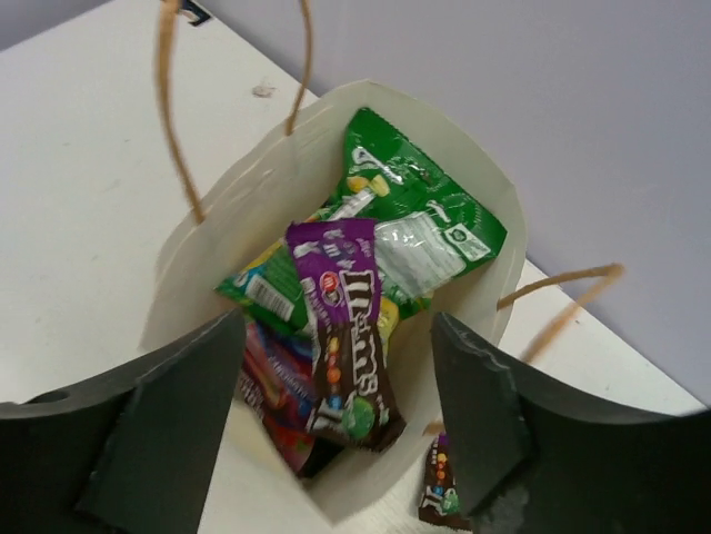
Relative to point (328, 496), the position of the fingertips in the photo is higher.
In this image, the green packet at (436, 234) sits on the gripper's right.
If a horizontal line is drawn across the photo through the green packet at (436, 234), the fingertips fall below it.
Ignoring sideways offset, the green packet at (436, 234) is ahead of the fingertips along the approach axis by 0.11 m.
